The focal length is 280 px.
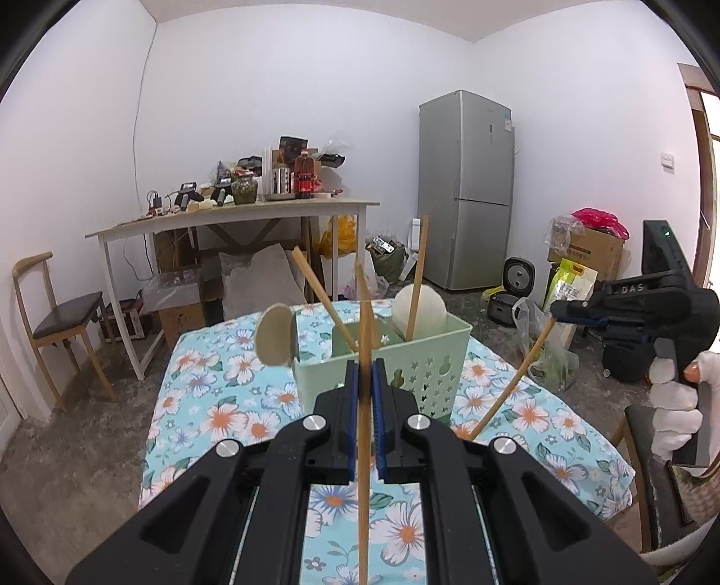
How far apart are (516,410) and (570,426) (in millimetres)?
92

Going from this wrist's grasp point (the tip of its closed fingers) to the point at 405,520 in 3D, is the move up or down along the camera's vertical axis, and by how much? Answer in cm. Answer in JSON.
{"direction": "down", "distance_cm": 16.3}

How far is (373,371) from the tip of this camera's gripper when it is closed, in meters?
0.02

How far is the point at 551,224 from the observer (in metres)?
1.38

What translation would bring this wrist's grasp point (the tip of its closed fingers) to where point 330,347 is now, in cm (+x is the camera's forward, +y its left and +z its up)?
(32.7, 4.9, -3.9)

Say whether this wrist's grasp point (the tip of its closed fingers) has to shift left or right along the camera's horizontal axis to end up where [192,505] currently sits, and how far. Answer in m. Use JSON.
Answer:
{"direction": "left", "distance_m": 0.042}

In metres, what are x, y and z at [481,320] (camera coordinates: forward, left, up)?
(1.664, -0.782, -0.114)

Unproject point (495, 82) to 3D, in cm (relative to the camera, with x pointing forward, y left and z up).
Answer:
(174.5, -126.8, 206.9)

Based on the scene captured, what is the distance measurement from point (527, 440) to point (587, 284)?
1.38m

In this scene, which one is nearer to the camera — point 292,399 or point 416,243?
point 292,399

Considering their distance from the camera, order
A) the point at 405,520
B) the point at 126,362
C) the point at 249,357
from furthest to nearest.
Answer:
the point at 126,362, the point at 249,357, the point at 405,520

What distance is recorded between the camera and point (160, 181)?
5.362 feet

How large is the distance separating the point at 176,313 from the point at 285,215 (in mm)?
673

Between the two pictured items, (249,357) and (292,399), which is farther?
(249,357)

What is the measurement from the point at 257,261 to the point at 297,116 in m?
1.29

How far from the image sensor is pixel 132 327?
4.096 feet

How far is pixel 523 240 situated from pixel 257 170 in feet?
6.95

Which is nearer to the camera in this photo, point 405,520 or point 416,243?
point 405,520

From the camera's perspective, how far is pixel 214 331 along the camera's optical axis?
0.48 meters

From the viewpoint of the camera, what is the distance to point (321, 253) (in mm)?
1857

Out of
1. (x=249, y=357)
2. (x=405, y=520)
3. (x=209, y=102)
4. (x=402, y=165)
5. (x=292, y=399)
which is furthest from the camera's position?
(x=402, y=165)

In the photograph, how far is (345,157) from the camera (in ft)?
6.63

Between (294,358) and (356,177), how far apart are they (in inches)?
85.38

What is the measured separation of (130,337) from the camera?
49.63 inches

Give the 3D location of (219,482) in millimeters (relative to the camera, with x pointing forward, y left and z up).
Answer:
(52, 35, -45)

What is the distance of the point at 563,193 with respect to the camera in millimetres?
1495

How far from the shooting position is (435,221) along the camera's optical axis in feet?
6.87
